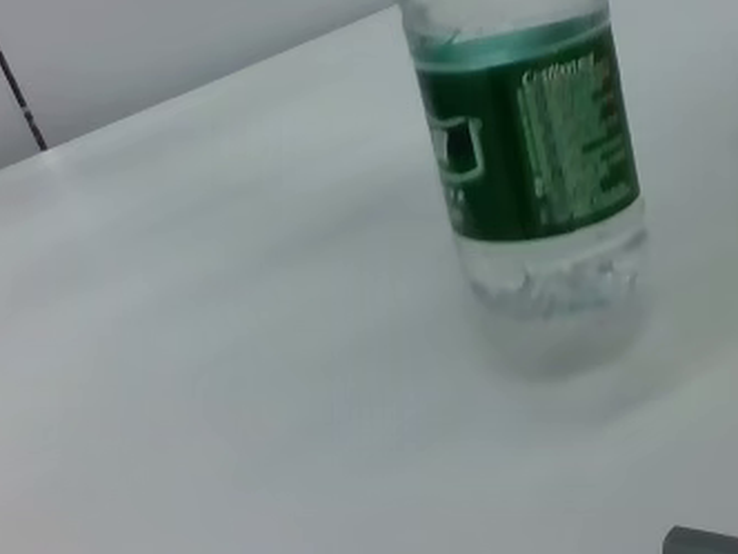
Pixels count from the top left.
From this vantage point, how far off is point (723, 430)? approx. 39.3 centimeters
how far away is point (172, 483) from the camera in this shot approx. 46.9 centimeters
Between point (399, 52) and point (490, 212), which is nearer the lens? point (490, 212)
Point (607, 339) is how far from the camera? approx. 45.8 centimeters
